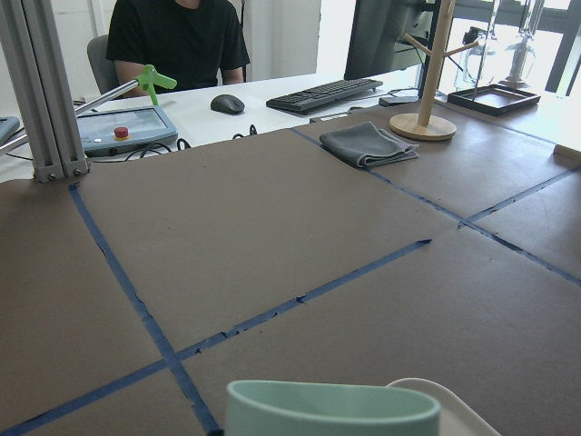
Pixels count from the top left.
From the camera, how far is the surface at <366, 272>, in millimetres? Return JSON. Answer: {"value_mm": 447}
How far away from the viewer does the surface at <10, 261> sit, in millimetres? Return JSON. Answer: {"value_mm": 437}
Can you estimate how far the surface at <10, 261> is from the surface at <68, 323>, in millimetres? Return JSON. Answer: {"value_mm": 129}
Tell me the distance from the camera to the surface at <72, 324>. Report lengths in millimetres. Return JSON. Answer: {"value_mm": 366}
Quick check: how far is the surface at <514, 98> from the surface at <360, 113>, in millimetres? Return JSON. Answer: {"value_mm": 415}
Please tell me the depth of the surface at <68, 323> as seen from the camera. Report lengths in millimetres. Return JSON. Answer: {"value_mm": 367}
Need the farther of the surface at <360, 113> and the surface at <394, 340> from the camera. Return JSON. Answer: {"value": "surface at <360, 113>"}
Please report the distance between the lens and the surface at <514, 98>. Report lengths in millimetres. Return JSON. Answer: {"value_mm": 1031}
